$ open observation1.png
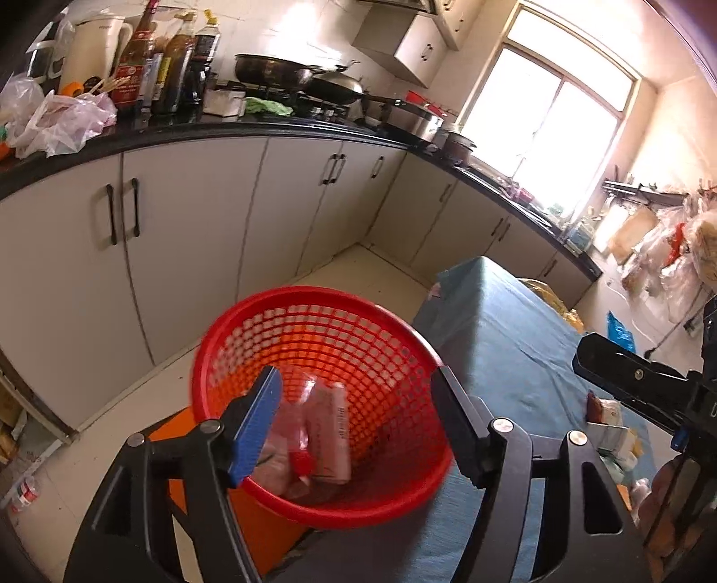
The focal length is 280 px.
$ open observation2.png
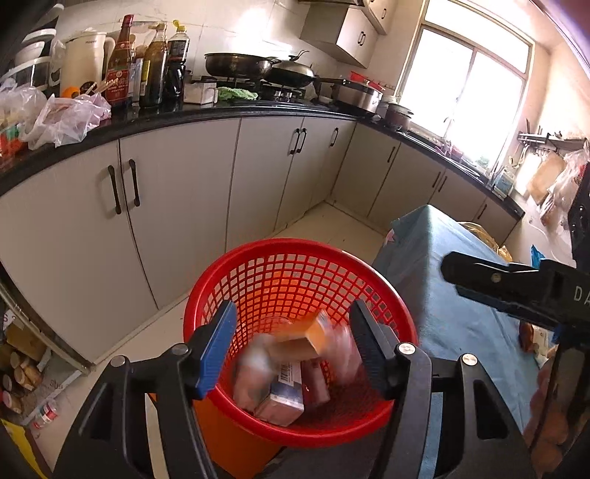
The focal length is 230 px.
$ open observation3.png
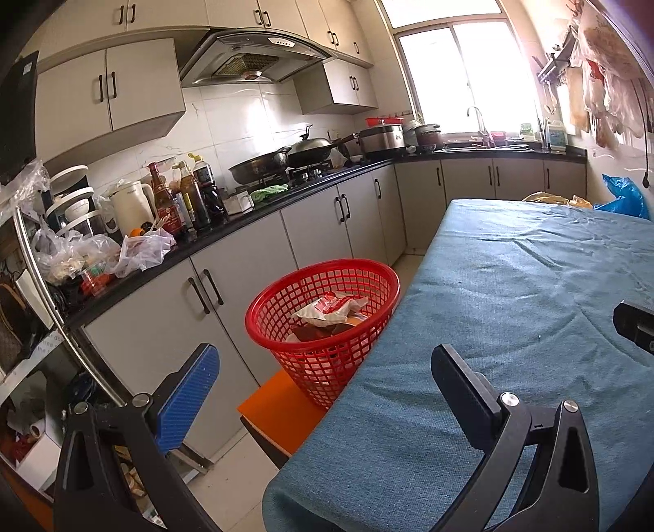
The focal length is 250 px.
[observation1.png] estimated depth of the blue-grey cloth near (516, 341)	353 mm
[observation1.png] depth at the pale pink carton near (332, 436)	222 mm
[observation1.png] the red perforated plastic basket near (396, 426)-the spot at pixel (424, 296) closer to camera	The red perforated plastic basket near (396, 426)
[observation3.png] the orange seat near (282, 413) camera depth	367 mm
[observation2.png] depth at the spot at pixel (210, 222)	798 mm
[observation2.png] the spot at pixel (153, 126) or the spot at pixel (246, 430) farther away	The spot at pixel (153, 126)
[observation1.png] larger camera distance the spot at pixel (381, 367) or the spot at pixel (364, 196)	The spot at pixel (364, 196)
